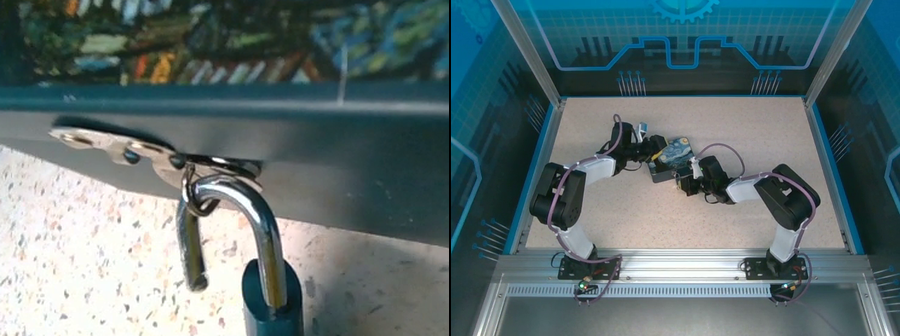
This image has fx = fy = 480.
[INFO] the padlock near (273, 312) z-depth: 82 mm
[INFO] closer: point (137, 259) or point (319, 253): Point (319, 253)
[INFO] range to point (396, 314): 99 mm
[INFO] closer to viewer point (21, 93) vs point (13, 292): Point (21, 93)
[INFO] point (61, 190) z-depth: 189 mm
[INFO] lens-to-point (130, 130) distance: 72 mm
